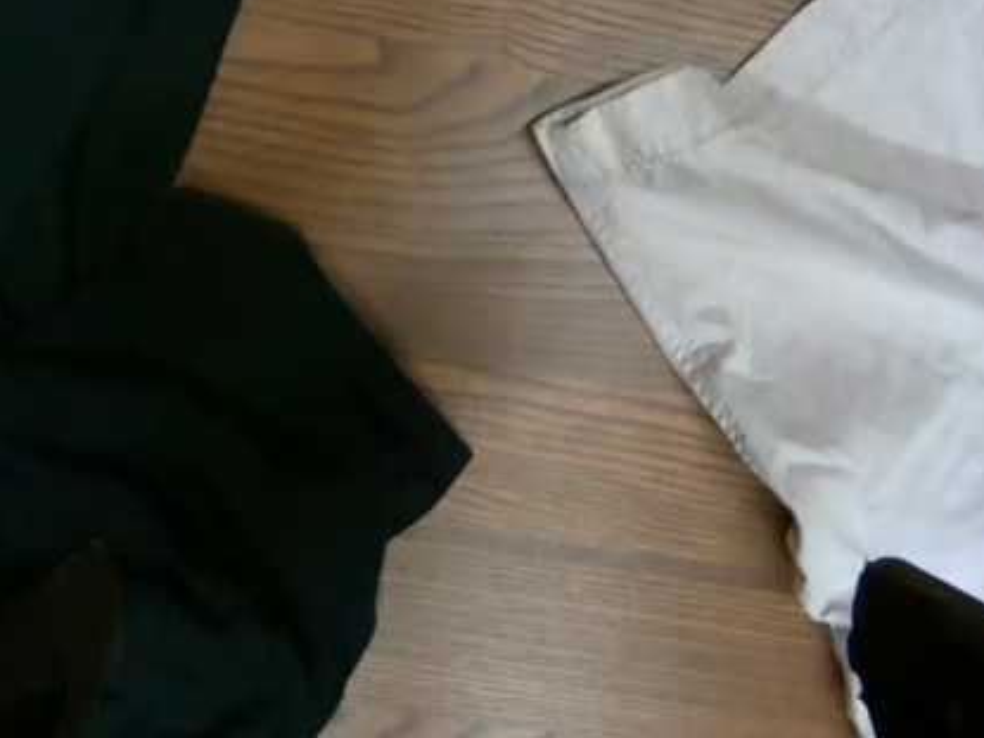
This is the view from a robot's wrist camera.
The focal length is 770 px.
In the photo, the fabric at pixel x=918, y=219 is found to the right of the gripper.
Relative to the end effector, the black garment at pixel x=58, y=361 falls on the left.
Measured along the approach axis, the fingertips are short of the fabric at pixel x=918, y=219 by 9 inches.
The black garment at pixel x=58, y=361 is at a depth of 11 inches.
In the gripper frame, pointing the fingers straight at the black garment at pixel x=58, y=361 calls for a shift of 6 inches left and 3 inches down.
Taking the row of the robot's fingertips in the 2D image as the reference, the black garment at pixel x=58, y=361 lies above it.
